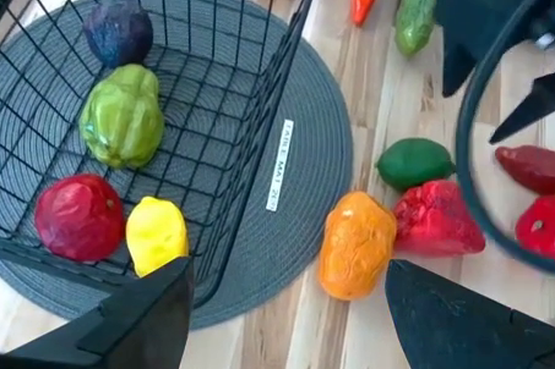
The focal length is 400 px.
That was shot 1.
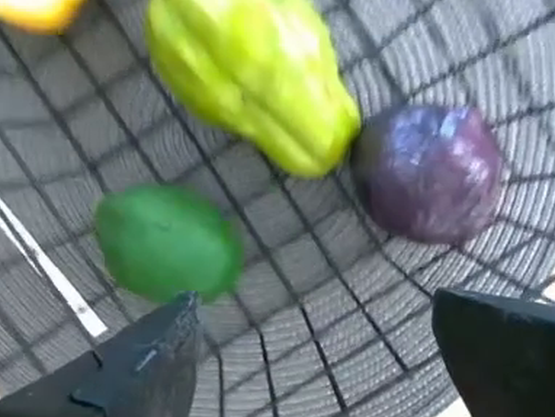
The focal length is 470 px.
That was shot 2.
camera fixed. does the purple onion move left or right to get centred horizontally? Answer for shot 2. Left
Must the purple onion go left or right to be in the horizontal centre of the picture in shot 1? Right
